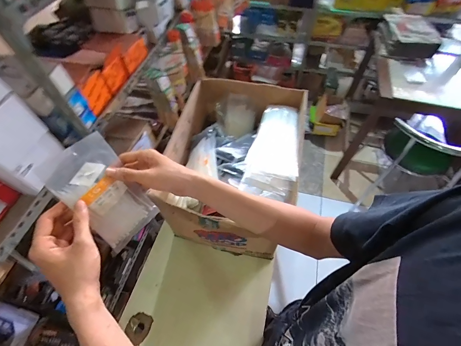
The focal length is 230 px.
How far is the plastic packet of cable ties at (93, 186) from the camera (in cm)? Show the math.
Edges: (63, 150), (141, 228)
Physical size ≈ 16.8 cm
Size in the image = sqrt((141 - 63)^2 + (228 - 150)^2) = 110 px
Depth = focal length * physical size / size in the image = 230 * 16.8 / 110 = 35.1 cm
